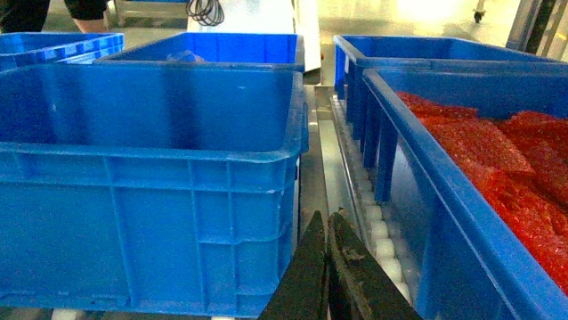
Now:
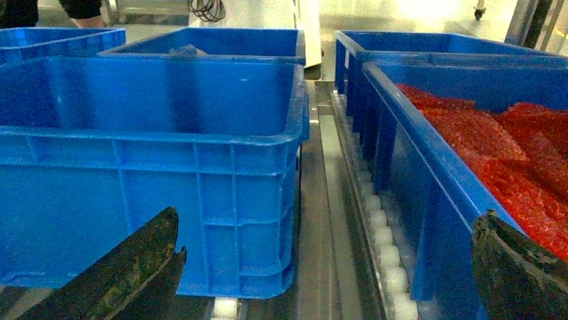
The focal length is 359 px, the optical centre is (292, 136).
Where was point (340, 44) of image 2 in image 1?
[340, 49]
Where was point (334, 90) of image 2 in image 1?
[333, 95]
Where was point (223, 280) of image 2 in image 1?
[219, 299]
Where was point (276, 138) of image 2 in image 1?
[274, 154]
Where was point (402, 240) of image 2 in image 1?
[404, 253]
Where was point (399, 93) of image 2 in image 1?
[399, 101]
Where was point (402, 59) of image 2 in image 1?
[403, 66]
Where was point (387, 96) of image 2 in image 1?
[388, 106]
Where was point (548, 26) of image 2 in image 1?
[551, 30]
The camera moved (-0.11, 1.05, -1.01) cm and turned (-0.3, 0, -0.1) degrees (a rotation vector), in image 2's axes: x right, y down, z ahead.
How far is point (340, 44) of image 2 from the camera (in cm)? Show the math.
In image 1: (340, 49)
Lens distortion: small
Corrected for the turn = (340, 49) rotated by (0.3, 0, 0.1) degrees = (340, 47)
Parallax in y = 47 - 44 = 3 px, too small to triangulate
Depth by eye ≈ 84.2 cm
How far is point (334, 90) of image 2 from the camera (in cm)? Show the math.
In image 1: (333, 95)
Lens distortion: small
Corrected for the turn = (333, 95) rotated by (0.3, 0, 0.1) degrees = (333, 93)
Parallax in y = 93 - 90 = 3 px, too small to triangulate
Depth by eye ≈ 101.9 cm
